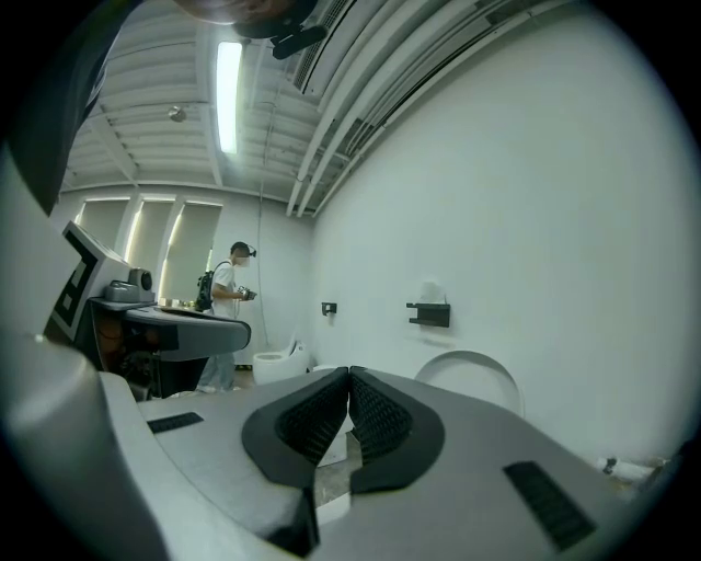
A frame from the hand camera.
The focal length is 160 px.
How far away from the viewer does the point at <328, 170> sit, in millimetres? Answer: 2155
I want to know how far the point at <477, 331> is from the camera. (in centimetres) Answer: 51.9
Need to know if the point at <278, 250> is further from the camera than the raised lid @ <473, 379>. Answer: yes
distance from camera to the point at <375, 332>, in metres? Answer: 1.076
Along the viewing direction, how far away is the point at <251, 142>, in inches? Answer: 62.6
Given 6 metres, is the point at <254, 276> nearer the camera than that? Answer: yes
